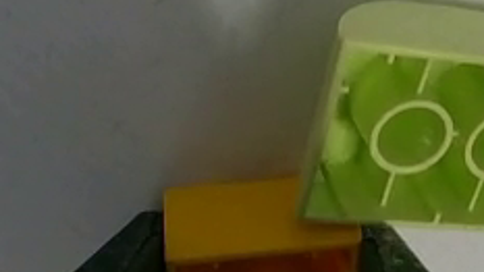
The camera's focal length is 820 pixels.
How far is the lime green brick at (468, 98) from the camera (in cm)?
13.5
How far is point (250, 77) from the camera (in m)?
0.14
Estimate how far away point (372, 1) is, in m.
0.14
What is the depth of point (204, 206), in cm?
14.0
